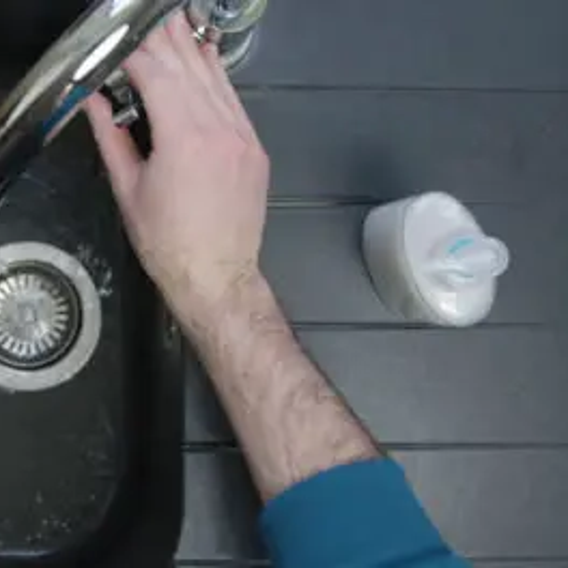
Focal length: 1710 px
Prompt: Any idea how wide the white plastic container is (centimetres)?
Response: 7.7 centimeters

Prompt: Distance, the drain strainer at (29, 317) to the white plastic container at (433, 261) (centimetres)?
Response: 36.0 centimeters

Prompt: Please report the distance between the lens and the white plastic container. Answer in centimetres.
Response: 105.9 centimeters

